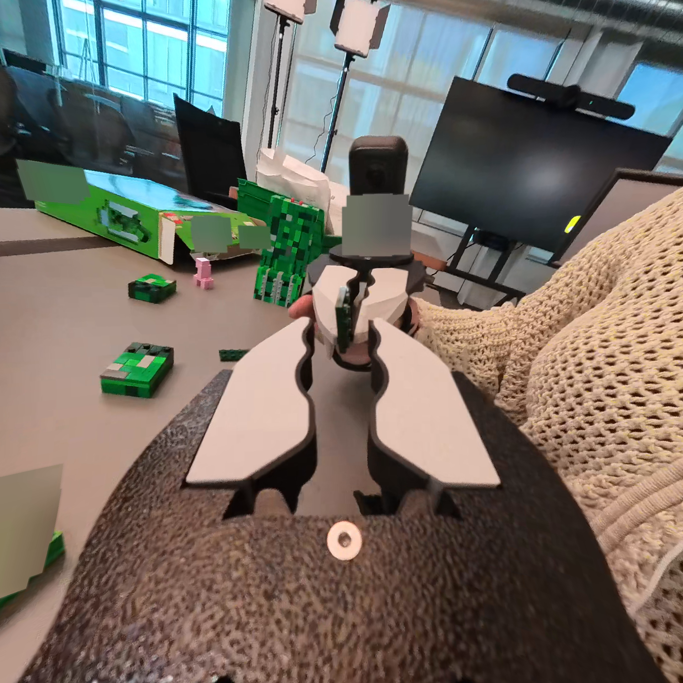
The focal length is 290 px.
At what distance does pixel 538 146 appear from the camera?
7.506 ft

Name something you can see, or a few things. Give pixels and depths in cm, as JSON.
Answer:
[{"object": "green cardboard box", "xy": [122, 218], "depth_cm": 44.3}, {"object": "grey counter", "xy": [74, 314], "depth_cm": 28.3}]

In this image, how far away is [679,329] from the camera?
6.66 inches

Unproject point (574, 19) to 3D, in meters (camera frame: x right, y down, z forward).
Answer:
(2.055, -2.842, 2.525)

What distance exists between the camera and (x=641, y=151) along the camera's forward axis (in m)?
2.181

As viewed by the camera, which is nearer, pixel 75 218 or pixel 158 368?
pixel 158 368

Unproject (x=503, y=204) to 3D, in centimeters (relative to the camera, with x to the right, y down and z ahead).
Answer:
(141.2, -118.9, 249.1)

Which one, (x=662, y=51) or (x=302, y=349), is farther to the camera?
(x=662, y=51)

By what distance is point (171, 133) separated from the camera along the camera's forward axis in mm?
3303

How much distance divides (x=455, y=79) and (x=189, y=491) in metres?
3.163

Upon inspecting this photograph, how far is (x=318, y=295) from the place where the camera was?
18.5 centimetres

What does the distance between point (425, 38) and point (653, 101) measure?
2450mm

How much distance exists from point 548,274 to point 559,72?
2088 mm

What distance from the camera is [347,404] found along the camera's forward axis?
28.3 centimetres

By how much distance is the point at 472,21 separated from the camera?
3113 millimetres

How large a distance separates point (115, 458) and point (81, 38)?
619.7 centimetres

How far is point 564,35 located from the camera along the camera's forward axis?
2904 millimetres
